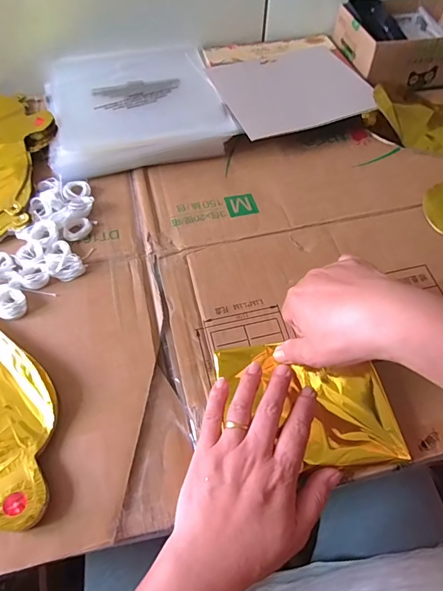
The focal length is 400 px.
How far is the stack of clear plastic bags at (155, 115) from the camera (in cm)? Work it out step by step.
Edges: (49, 152), (242, 129)
True size ~ 25.6 cm
Apparent size = sqrt((242 - 49)**2 + (152 - 129)**2) = 194 px
Depth = focal length * true size / apparent size = 400 * 25.6 / 194 = 52.8 cm
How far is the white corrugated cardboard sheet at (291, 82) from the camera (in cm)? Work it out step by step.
Edges: (221, 98), (355, 71)
True size ~ 18.5 cm
Apparent size = sqrt((355 - 221)**2 + (98 - 71)**2) = 137 px
Depth = focal length * true size / apparent size = 400 * 18.5 / 137 = 54.0 cm
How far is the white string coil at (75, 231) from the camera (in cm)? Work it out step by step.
Edges: (62, 229), (92, 229)
True size ~ 3.2 cm
Apparent size = 92 - 62 = 30 px
Depth = focal length * true size / apparent size = 400 * 3.2 / 30 = 42.7 cm
